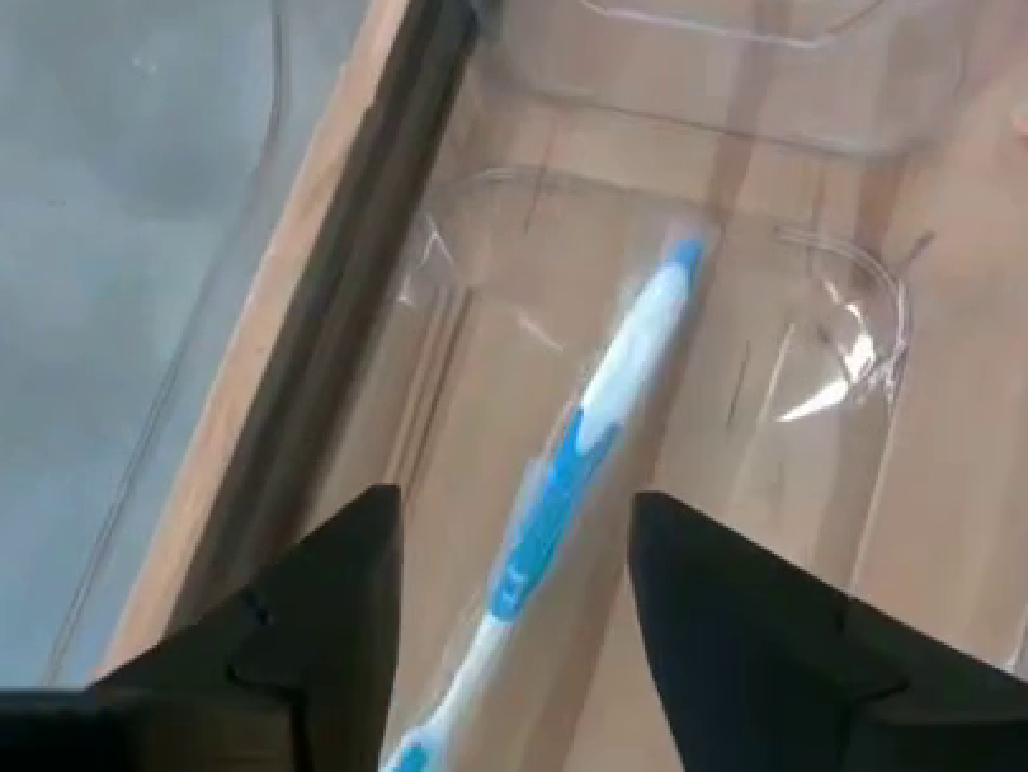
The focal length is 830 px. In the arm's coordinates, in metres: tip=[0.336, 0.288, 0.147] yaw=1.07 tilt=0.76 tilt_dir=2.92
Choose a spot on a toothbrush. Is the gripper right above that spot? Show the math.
Toothbrush: pixel (539, 521)
Where the gripper would land: (603, 634)
Error right in the image ≈ -0.015 m
Error up in the image ≈ 0.032 m
Image right, in the arm's axes = (cos(yaw), sin(yaw)) = (cos(1.07), sin(1.07)) = (0.480, 0.877)
Image up, in the arm's axes = (-sin(yaw), cos(yaw)) = (-0.877, 0.480)
Move = error right × image right + error up × image up = -0.015 × (0.480, 0.877) + 0.032 × (-0.877, 0.480) = (-0.035, 0.002) m
Goal = tip + move = (0.336, 0.288) + (-0.035, 0.002) = (0.301, 0.290) m
Length of the move = √((-0.035)² + 0.002²) = 0.035 m
Lined up (within 0.02 m)? 0.035 ≥ 0.02, so no
